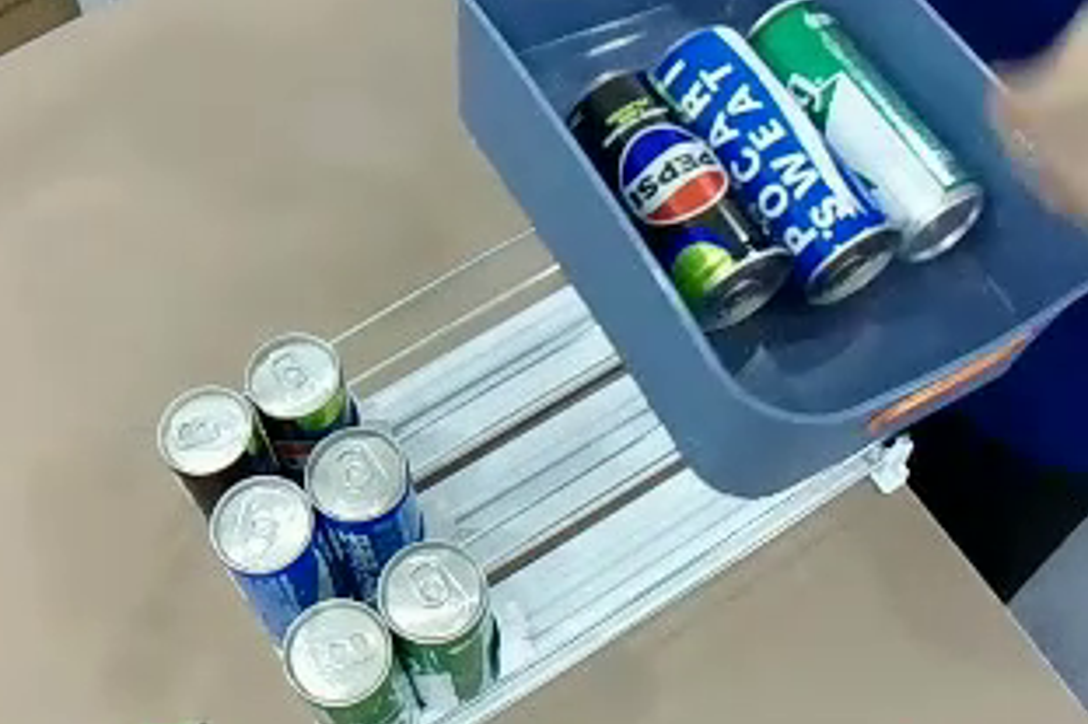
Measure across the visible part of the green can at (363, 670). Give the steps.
True span: about 4.6 cm
Edge pixels: (314, 709), (391, 649)
Span in the image = sqrt((391 - 314)^2 + (709 - 649)^2) = 98 px
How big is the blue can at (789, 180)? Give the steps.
True span: about 13.8 cm
Edge pixels: (688, 35), (863, 284)
Span in the image = sqrt((863 - 688)^2 + (284 - 35)^2) = 304 px
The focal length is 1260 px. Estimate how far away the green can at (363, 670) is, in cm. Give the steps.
Distance from the camera = focal length * true span / span in the image = 1260 * 4.6 / 98 = 59.1 cm
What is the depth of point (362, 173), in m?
0.882
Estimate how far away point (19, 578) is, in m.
0.743
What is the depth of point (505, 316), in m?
0.823
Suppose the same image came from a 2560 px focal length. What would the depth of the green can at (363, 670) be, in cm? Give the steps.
Distance from the camera = focal length * true span / span in the image = 2560 * 4.6 / 98 = 120.2 cm
